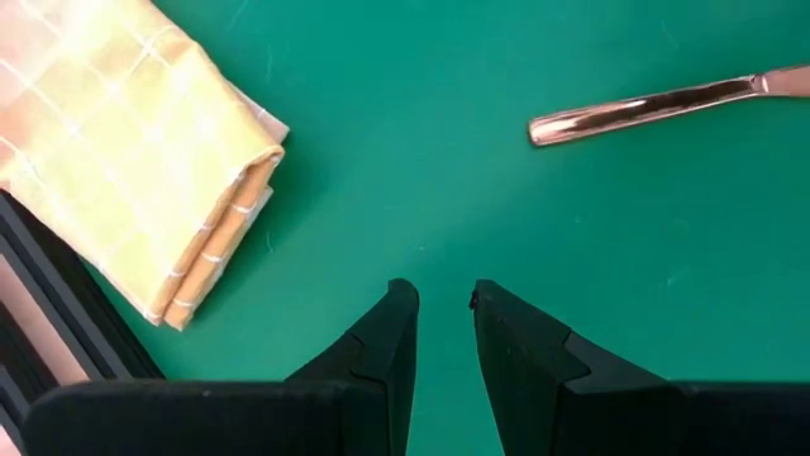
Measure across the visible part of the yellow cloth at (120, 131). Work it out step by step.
True size ≈ 12.6 cm
Edge pixels: (41, 221), (199, 44)
Size in pixels = √((199 − 41)² + (221 − 44)²) = 237 px
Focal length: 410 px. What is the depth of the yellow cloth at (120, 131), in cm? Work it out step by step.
Distance = focal length × true size / size in pixels = 410 × 12.6 / 237 = 21.8 cm
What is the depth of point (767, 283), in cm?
19.5
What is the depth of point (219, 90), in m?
0.194
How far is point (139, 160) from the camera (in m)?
0.209
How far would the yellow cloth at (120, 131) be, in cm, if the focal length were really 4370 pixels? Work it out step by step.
Distance = focal length × true size / size in pixels = 4370 × 12.6 / 237 = 232.3 cm
